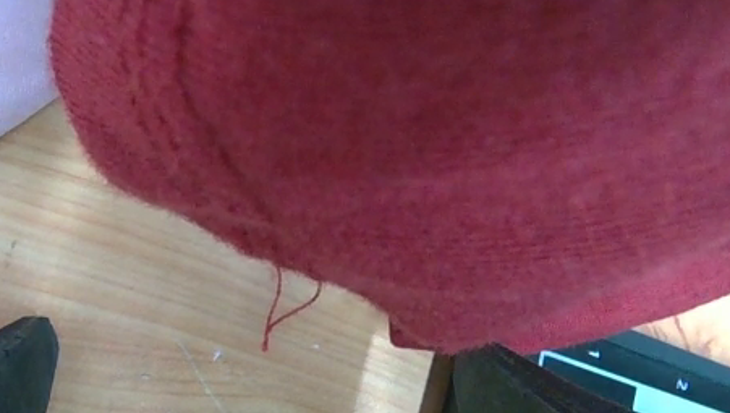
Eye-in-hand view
depth at the surface at 253,329 - 164 mm
depth order the surface at 128,400 vs the surface at 12,376 - farther - the surface at 128,400
the surface at 172,287 distance from lens - 156 mm
the surface at 316,342/the surface at 483,399 closer to camera - the surface at 483,399
camera-to-surface at 59,246 distance - 146 mm
